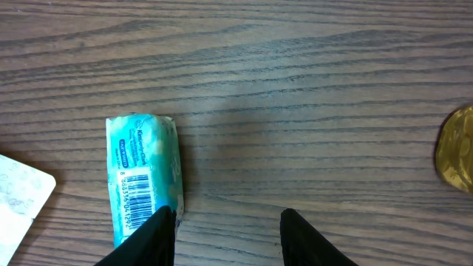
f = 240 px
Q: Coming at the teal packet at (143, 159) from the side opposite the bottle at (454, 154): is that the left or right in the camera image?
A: left
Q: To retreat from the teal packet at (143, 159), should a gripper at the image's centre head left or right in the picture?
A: right
